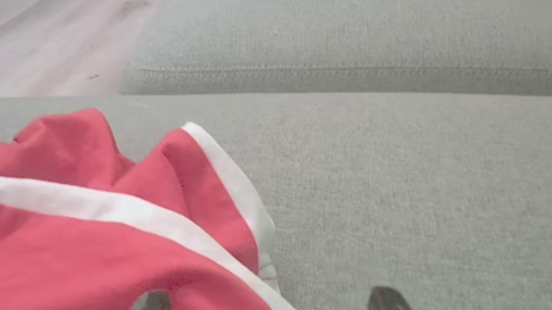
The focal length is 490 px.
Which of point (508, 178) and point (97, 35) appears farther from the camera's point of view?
point (97, 35)

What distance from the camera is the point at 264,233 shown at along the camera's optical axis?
19.2 cm

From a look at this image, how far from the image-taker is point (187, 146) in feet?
0.63

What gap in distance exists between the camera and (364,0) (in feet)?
1.98

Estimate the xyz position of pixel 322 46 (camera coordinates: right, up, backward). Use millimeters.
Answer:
(47, 108, -543)

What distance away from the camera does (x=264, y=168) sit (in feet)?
0.91

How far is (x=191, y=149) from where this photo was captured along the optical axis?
19.2 centimetres

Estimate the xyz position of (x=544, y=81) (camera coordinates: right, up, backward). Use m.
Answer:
(0.260, 0.069, -0.507)

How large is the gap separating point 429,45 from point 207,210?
0.41 metres

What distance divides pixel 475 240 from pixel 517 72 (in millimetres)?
343

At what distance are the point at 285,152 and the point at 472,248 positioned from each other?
0.12 metres

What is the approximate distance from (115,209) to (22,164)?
72 millimetres

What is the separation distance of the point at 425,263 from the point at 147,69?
0.43 meters

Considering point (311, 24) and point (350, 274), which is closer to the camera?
point (350, 274)

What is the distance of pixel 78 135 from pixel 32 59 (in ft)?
5.07

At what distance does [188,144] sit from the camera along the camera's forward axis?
0.630ft

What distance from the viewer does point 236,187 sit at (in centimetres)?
19.1

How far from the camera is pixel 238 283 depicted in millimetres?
145

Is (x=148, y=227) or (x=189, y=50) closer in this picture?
(x=148, y=227)

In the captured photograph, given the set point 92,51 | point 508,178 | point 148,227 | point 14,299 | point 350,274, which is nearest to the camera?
point 14,299

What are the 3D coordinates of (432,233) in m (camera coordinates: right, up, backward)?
(0.071, -0.036, -0.224)

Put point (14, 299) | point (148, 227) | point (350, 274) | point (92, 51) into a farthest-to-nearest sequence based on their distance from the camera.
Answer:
1. point (92, 51)
2. point (350, 274)
3. point (148, 227)
4. point (14, 299)

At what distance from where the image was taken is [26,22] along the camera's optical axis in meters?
1.95
